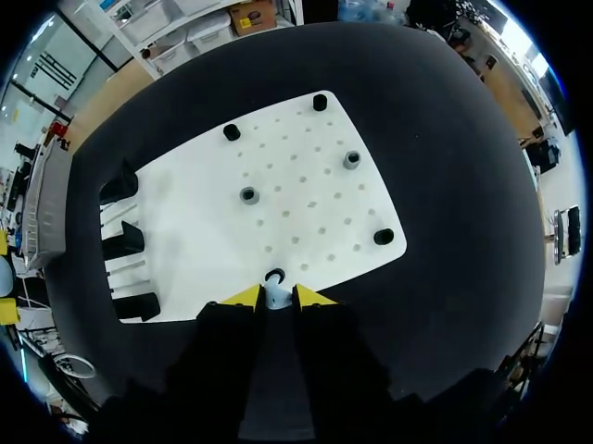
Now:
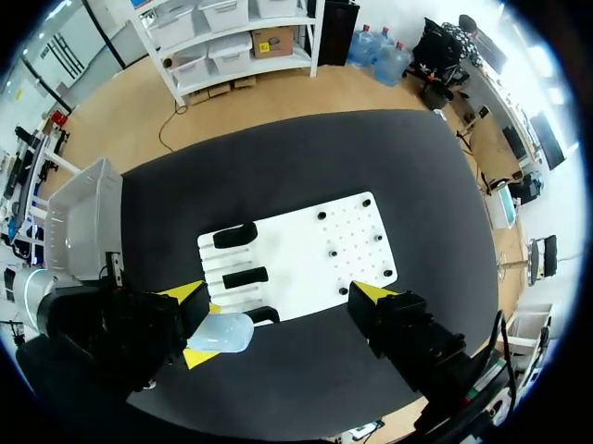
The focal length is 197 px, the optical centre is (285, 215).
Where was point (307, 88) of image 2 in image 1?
hidden
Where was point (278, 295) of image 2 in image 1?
[167, 274]
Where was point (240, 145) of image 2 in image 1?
[160, 86]
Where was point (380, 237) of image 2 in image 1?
[353, 158]
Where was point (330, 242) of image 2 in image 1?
[248, 176]
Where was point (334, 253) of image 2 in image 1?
[251, 196]
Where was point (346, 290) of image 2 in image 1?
[279, 275]
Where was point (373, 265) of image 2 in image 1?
[349, 220]
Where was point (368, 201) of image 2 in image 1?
[322, 98]
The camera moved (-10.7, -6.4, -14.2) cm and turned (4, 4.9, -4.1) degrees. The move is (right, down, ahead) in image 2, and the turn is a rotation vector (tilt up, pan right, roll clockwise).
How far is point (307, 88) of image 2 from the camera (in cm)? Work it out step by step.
Match in image 1: hidden, so can't triangulate
Depth by eye ≈ 131.1 cm
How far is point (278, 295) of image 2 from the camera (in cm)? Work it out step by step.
Match in image 1: (167, 274)
Lens distortion: too large to triangulate
Depth by eye ≈ 27.1 cm
